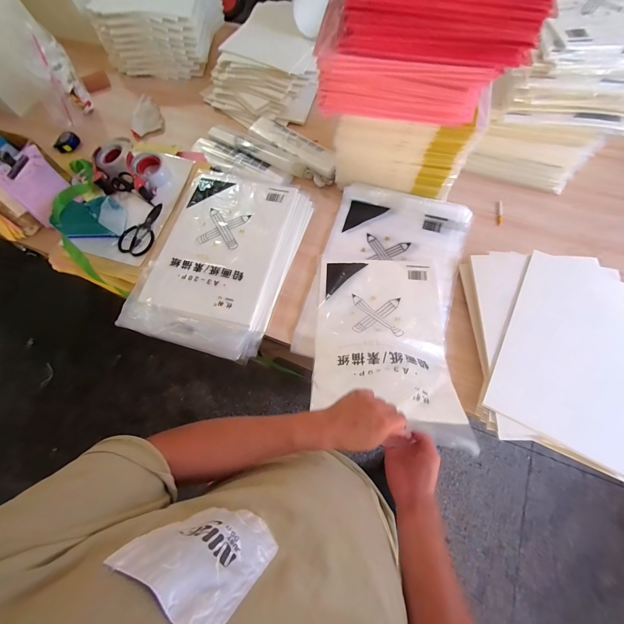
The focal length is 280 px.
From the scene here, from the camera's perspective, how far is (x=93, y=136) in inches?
40.79

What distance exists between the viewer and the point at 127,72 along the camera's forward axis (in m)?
1.045

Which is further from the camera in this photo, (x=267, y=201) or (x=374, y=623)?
(x=267, y=201)

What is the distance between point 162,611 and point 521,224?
98.9cm

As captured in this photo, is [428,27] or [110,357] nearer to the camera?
[428,27]

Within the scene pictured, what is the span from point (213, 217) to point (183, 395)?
97.3cm

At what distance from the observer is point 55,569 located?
195mm

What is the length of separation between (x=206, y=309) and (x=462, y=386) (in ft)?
2.024

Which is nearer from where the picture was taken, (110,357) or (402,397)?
(402,397)

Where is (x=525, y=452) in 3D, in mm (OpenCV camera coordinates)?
(919, 603, 1216)

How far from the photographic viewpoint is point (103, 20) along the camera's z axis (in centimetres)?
95.4

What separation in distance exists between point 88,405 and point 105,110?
4.250 ft

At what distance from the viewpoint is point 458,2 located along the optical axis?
0.426 meters

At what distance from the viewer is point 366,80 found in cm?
53.5

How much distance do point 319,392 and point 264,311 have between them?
0.230m

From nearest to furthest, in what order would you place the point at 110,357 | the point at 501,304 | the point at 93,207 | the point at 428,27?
the point at 428,27 < the point at 501,304 < the point at 93,207 < the point at 110,357

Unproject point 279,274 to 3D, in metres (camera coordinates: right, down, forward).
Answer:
(-0.082, -0.095, 0.720)

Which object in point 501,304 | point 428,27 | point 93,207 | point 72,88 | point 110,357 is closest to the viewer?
point 428,27

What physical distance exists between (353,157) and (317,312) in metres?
0.392

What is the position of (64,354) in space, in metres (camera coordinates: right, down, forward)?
(-1.235, 0.210, 1.414)

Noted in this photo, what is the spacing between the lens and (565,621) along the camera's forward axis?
1010 mm

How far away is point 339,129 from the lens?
647 millimetres

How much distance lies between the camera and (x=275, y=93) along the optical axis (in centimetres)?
92.1
